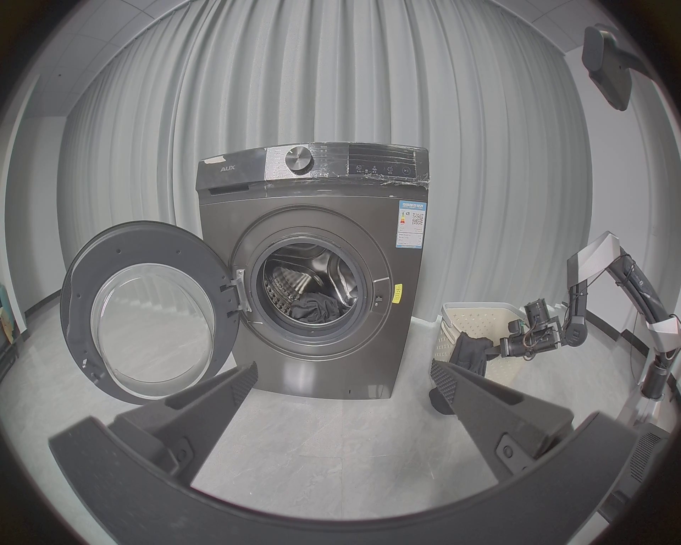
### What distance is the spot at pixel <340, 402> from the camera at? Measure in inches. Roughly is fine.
around 25 inches

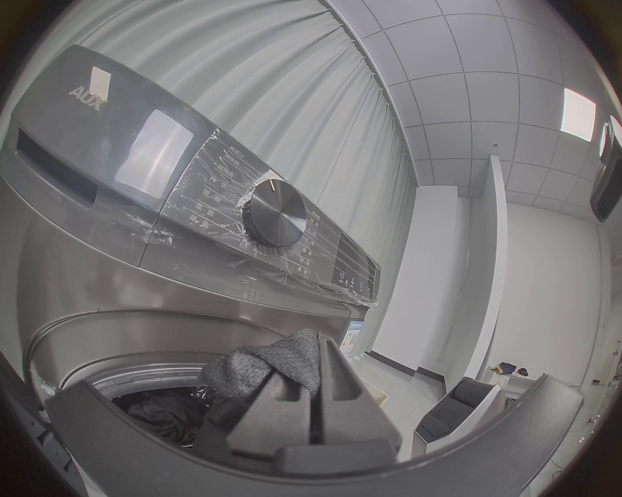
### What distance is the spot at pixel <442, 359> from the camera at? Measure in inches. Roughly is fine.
around 65 inches

